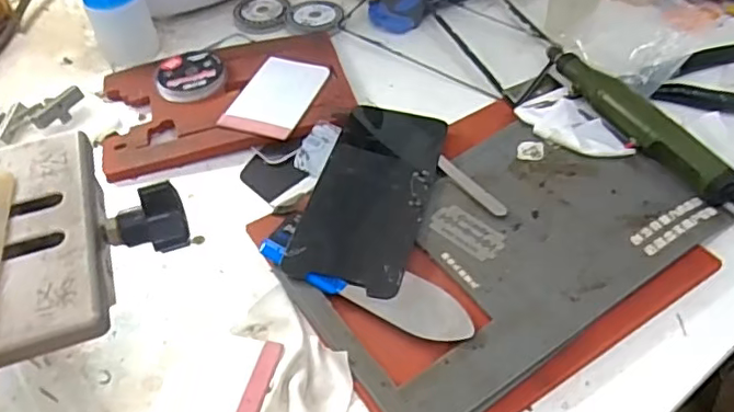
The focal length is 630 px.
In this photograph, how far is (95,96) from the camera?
1.462 ft

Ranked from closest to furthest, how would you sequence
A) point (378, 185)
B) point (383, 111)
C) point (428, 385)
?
1. point (428, 385)
2. point (378, 185)
3. point (383, 111)

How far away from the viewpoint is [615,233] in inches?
13.20

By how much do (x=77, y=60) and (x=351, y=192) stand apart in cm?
27.4

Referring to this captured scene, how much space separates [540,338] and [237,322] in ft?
0.495

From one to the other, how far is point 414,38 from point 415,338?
0.841ft

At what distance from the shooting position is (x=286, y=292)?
1.064ft

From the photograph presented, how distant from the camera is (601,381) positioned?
0.294 metres

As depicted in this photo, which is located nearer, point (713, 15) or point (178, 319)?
point (178, 319)

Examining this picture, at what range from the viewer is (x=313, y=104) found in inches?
16.45

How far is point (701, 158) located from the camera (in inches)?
13.86

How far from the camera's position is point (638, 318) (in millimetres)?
312

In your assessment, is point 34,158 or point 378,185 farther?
point 378,185

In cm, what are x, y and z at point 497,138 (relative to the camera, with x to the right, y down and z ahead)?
(8.1, -4.2, 39.0)

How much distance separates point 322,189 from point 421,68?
0.142 m

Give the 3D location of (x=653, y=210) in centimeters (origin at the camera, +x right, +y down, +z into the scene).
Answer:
(15.8, 0.3, 34.5)

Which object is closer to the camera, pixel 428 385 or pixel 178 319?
pixel 428 385

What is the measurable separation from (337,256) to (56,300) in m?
0.188

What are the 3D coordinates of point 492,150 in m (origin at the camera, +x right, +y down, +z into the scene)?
(0.077, -0.034, 0.383)

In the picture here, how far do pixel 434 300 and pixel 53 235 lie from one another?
189 millimetres

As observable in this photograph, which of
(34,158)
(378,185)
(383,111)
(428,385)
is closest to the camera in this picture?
(34,158)

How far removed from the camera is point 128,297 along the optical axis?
0.338m

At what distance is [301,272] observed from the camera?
32.7cm
